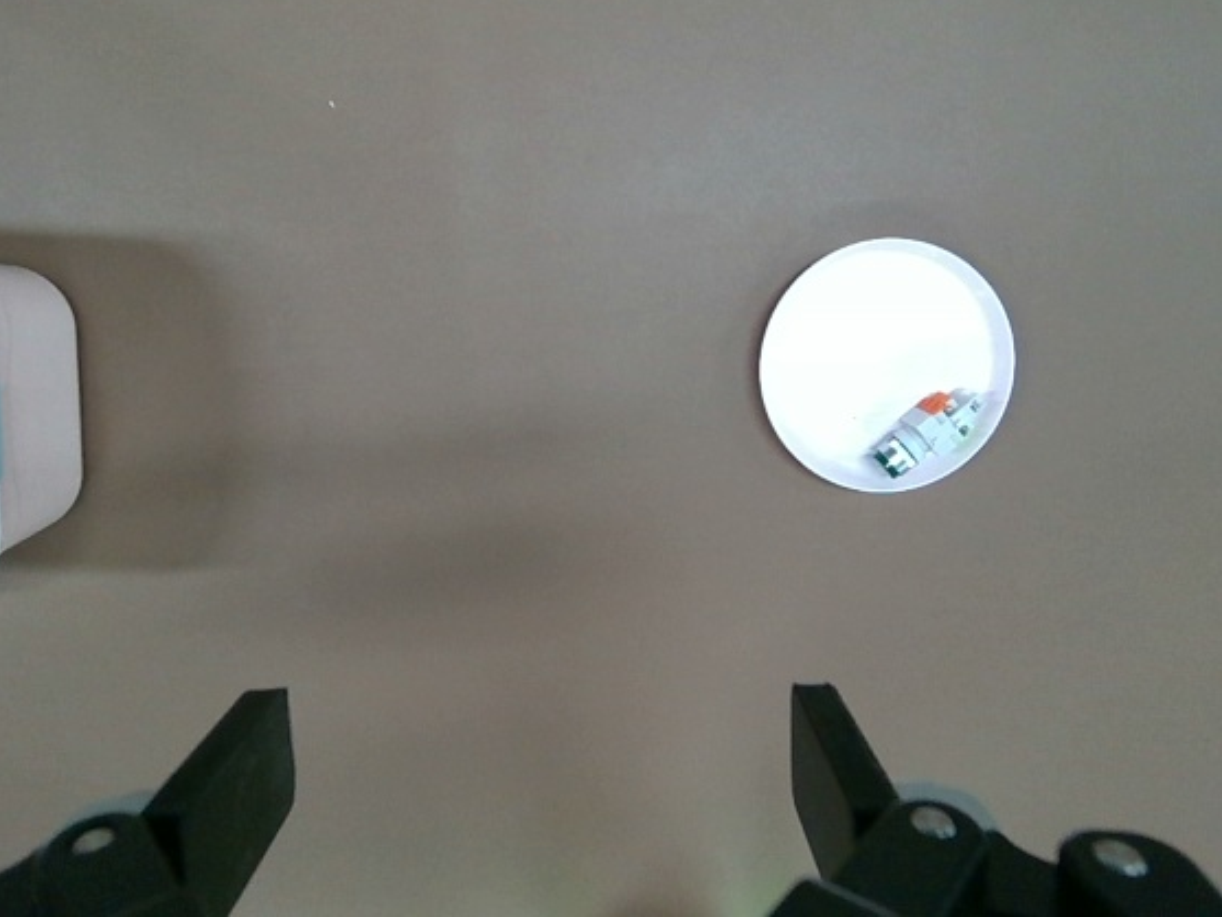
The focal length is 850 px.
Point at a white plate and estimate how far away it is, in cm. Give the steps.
Position in the image: (836, 336)
Endpoints: (829, 481), (944, 250)
Apparent span = sqrt((944 - 829)^2 + (481 - 250)^2) = 258 px
Real span: about 18.6 cm
Depth = focal length * real span / apparent span = 850 * 18.6 / 258 = 61.3 cm
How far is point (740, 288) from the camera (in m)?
0.624
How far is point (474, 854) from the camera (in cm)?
68.6
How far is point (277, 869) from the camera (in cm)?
69.1
